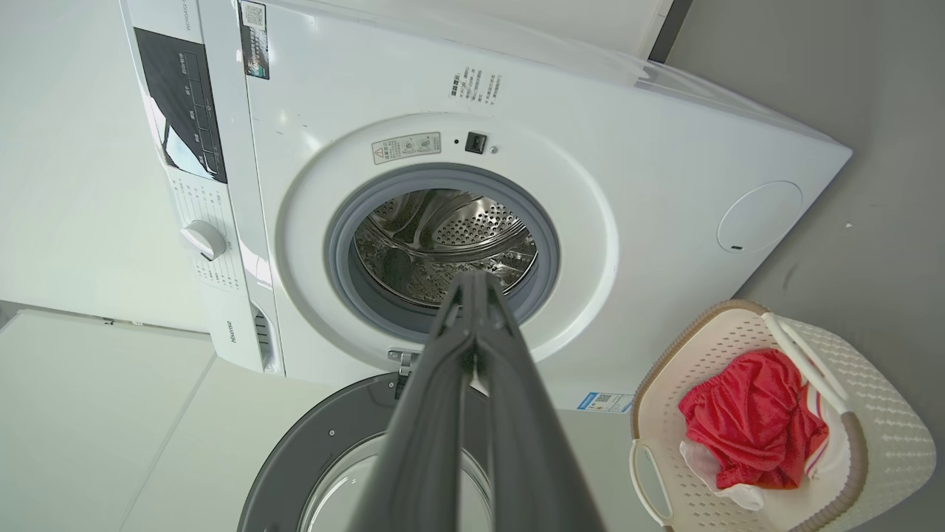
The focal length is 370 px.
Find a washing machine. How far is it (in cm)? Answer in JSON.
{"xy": [404, 142], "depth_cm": 42.4}
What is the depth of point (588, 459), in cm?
95.9
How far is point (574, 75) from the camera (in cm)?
36.4
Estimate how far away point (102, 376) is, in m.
1.100
